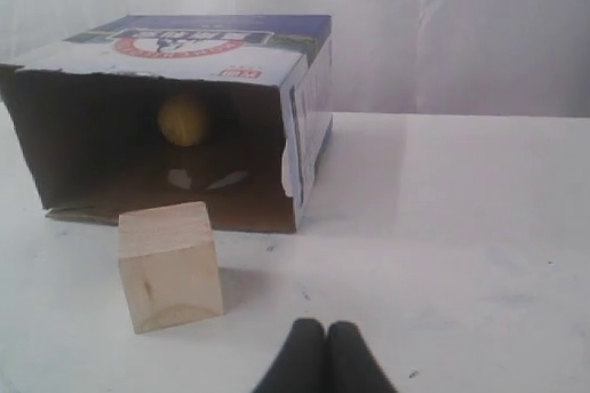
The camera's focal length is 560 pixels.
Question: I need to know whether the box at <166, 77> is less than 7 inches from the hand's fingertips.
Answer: No.

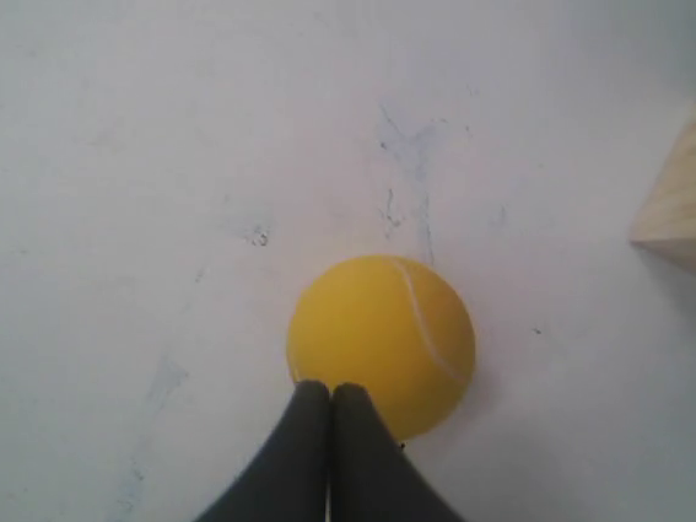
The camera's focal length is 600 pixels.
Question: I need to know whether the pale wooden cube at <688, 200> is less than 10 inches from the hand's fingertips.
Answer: Yes.

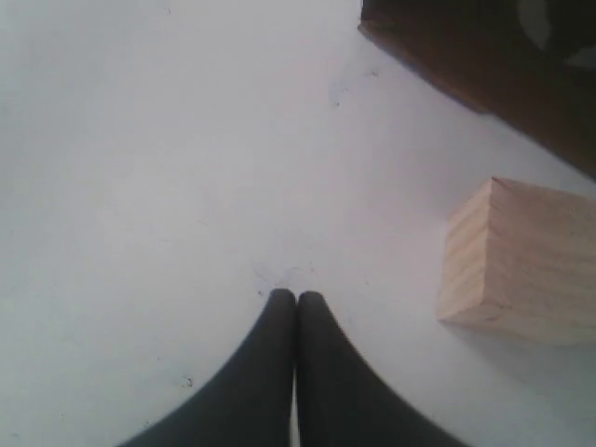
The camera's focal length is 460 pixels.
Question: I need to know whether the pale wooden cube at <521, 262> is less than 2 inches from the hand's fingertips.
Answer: No.

